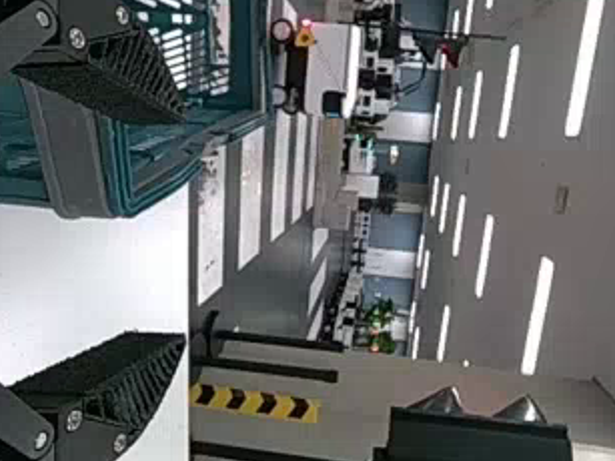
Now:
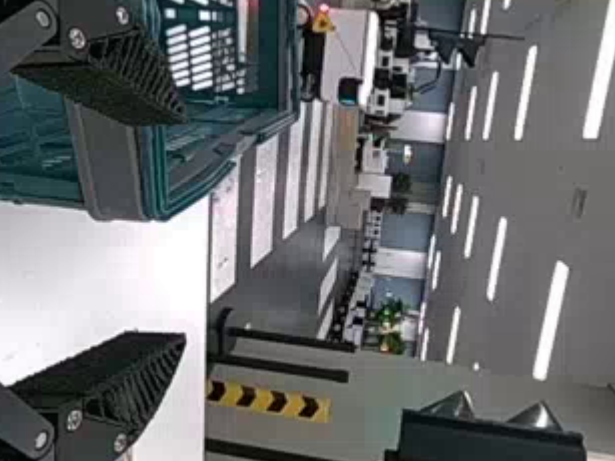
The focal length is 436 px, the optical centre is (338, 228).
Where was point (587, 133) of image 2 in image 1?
[569, 131]
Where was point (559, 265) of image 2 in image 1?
[545, 262]
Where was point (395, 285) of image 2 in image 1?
[385, 285]
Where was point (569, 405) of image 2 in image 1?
[556, 399]
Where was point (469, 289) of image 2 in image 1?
[458, 288]
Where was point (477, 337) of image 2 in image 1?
[466, 335]
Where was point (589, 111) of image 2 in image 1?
[571, 109]
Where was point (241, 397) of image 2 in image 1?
[230, 400]
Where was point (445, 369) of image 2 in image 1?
[436, 367]
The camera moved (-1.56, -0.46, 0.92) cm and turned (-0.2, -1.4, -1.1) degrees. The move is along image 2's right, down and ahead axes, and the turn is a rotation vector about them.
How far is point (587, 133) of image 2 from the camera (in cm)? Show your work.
Same point in image 1: (569, 131)
Lens distortion: small
With the camera's turn undone = (569, 131) rotated by (0.2, 1.4, 1.1) degrees = (585, 133)
Disparity in x = 585 - 587 = -2 px, too small to triangulate
Depth ≈ 383.5 cm
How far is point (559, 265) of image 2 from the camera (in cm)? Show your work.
Same point in image 1: (545, 262)
Lens distortion: small
With the camera's turn undone = (545, 262) rotated by (0.2, 1.4, 1.1) degrees = (557, 265)
Disparity in x = 557 - 559 = -2 px, too small to triangulate
Depth ≈ 408.5 cm
